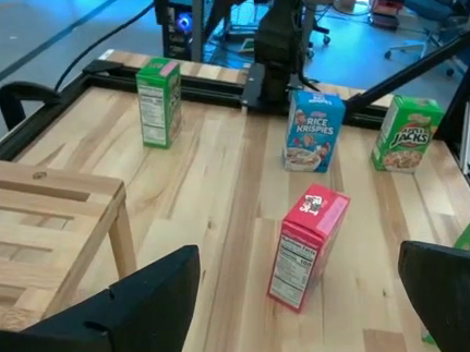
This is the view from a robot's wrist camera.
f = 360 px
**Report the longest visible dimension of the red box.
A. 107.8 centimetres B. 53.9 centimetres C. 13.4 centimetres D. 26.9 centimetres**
C.

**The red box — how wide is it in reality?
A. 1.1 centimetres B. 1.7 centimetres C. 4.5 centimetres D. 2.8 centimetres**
C.

